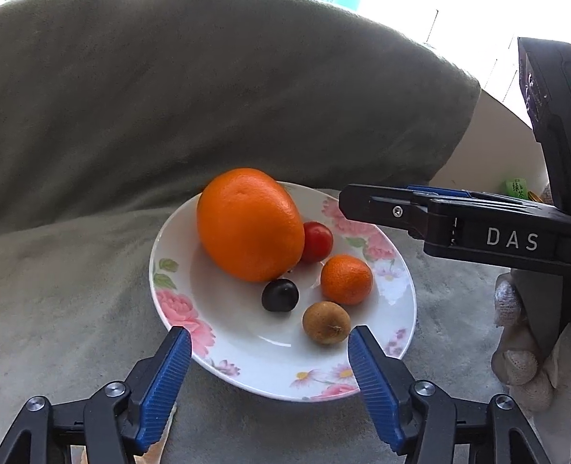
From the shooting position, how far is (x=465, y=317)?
0.232m

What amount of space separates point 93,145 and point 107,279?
0.383 feet

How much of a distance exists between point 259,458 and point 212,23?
0.942 feet

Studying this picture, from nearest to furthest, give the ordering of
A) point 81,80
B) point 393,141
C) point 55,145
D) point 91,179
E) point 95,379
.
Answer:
point 95,379
point 81,80
point 55,145
point 91,179
point 393,141

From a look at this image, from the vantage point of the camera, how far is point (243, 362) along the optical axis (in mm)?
140

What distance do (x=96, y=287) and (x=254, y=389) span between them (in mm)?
127

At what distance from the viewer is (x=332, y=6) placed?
0.204 m

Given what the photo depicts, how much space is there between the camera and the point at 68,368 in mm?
121

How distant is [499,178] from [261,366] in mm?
681

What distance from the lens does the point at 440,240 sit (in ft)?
0.322

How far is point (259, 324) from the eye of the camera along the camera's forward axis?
17.9 centimetres

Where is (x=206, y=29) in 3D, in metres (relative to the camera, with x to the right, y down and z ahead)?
(-0.057, -0.157, 0.179)

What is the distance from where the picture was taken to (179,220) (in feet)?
0.636

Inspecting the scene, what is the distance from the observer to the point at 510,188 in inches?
22.15

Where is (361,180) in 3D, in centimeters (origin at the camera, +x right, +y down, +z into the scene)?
(9.5, -6.6, 35.7)

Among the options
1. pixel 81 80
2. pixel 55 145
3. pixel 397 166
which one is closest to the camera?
pixel 81 80

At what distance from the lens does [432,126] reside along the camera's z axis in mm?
335

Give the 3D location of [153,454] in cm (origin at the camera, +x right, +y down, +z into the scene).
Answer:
(-6.3, 10.5, 9.9)

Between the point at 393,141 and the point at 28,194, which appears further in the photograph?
the point at 393,141

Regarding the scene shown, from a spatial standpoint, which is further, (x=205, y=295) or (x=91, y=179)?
(x=91, y=179)

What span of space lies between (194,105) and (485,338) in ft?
1.096

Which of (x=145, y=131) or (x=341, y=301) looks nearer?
(x=341, y=301)

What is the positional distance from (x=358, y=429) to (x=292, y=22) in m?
0.299
